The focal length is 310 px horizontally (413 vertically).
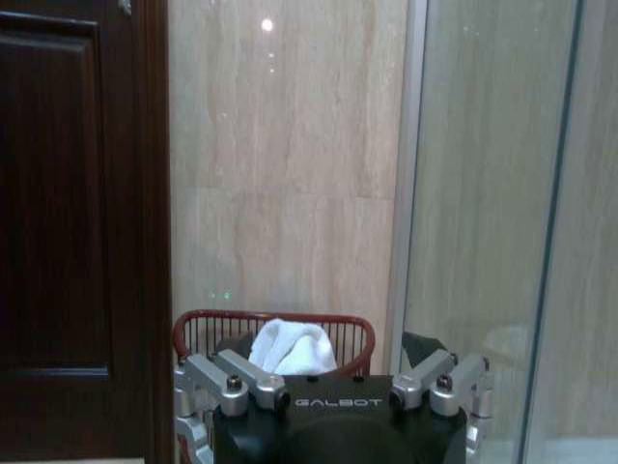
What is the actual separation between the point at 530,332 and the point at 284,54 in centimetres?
56.4

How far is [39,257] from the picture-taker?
775 millimetres

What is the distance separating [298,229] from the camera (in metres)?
0.690

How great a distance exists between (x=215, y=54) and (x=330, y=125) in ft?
0.854

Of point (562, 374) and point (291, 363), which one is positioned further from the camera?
point (291, 363)

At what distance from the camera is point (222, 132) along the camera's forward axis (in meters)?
0.665

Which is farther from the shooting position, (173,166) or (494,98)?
(173,166)

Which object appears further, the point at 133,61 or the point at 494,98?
the point at 133,61

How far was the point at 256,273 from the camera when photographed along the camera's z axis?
69.8 cm

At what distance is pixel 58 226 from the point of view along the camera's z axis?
0.764 meters

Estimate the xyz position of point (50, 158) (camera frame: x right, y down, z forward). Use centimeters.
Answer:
(-61.6, -14.2, 74.0)

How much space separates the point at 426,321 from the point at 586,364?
1.091 feet

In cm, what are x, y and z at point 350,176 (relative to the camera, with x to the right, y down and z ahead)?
(8.4, -10.0, 67.9)

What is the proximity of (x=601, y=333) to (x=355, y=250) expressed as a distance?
0.424 m

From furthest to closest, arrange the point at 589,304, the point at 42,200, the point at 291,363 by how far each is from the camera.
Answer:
the point at 42,200 > the point at 291,363 > the point at 589,304

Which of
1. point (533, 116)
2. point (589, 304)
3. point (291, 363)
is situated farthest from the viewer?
point (291, 363)

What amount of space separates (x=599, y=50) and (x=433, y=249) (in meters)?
0.360

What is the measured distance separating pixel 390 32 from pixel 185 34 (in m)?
0.421

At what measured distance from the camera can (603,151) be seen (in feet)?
1.104

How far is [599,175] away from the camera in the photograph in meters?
0.339

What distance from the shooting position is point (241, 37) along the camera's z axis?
0.643 m

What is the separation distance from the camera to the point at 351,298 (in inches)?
27.91

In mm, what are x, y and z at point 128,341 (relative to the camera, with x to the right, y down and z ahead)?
(-469, 200, 806)
